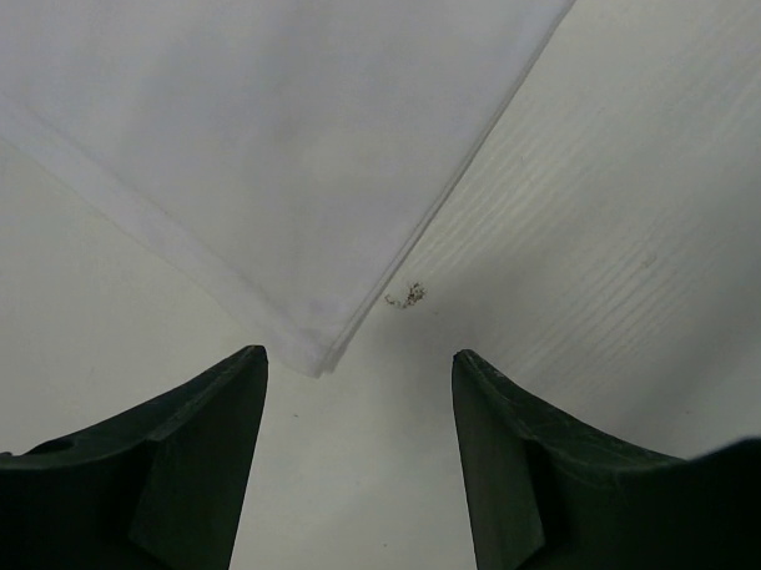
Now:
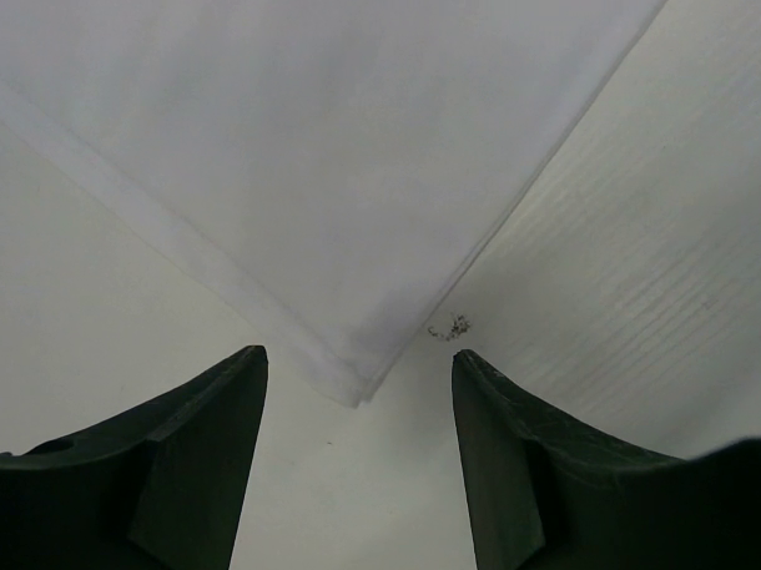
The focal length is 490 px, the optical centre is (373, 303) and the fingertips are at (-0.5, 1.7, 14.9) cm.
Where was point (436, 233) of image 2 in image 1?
[388, 204]
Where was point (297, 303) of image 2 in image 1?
[260, 278]
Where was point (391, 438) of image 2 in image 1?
[354, 407]
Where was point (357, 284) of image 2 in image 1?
[316, 256]
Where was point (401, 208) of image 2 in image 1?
[355, 181]
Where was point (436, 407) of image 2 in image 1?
[397, 373]
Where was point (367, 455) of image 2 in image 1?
[332, 425]
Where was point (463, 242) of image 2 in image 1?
[415, 211]
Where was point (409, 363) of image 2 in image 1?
[369, 331]
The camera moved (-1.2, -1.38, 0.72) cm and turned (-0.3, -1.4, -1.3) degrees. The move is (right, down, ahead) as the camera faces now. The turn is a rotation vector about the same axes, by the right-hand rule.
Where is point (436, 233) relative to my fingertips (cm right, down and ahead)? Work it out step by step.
Match in image 1: (388, 204)
Lens distortion: small
Corrected for the turn = (388, 204) rotated by (0.3, 1.4, 1.3) degrees = (402, 202)
Shift in x = 402 - 436 = -34 px
Pixels from centre = 402 - 373 = 29 px
Depth = (focal length * move right - pixels from centre * move ahead) / shift = (490 * (-1.2) - 29 * 0.72) / (-34) = (-588 - 20.88) / (-34) = -608.88 / (-34) = 17.9 cm
Right of the camera = (x - centre x) * depth / focal length = (436 - 373) * 17.9 / 490 = 2.3 cm
Down from the camera = (y - centre y) * depth / focal length = (233 - 303) * 17.9 / 490 = -2.6 cm
From the fingertips = (right, down, depth) - fingertips = (2.3, -2.6, 17.9) - (-0.5, 1.7, 14.9) = (2.8, -4.3, 3.0) cm
Between the fingers? no
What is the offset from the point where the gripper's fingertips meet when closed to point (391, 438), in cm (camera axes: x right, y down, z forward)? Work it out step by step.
Match in image 1: (354, 407)
Lens distortion: small
Corrected for the turn = (354, 407) rotated by (0.3, 1.4, 1.3) degrees = (364, 404)
Shift in y = 404 - 438 = -34 px
Pixels from centre = 404 - 303 = 101 px
Depth = (focal length * move down - pixels from centre * move ahead) / shift = (490 * (-1.38) - 101 * 0.72) / (-34) = (-676.2 - 72.72) / (-34) = -748.92 / (-34) = 22.0 cm
Right of the camera = (x - centre x) * depth / focal length = (391 - 373) * 22.0 / 490 = 0.8 cm
Down from the camera = (y - centre y) * depth / focal length = (438 - 303) * 22.0 / 490 = 6.1 cm
From the fingertips = (right, down, depth) - fingertips = (0.8, 6.1, 22.0) - (-0.5, 1.7, 14.9) = (1.3, 4.4, 7.1) cm
Between the fingers? no
